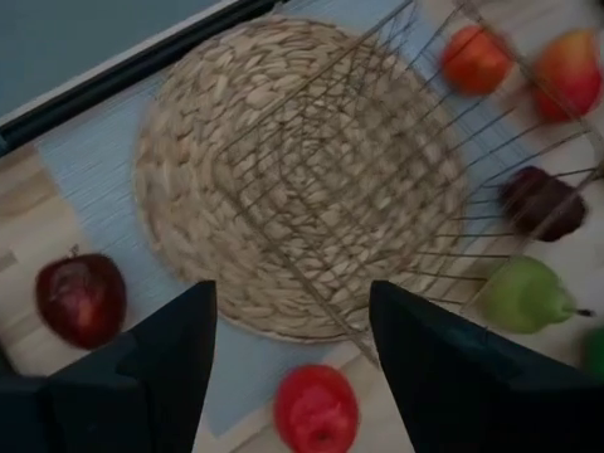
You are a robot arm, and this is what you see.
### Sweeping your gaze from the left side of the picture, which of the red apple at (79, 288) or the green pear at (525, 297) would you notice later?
the green pear

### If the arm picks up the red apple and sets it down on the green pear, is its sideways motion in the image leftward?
no

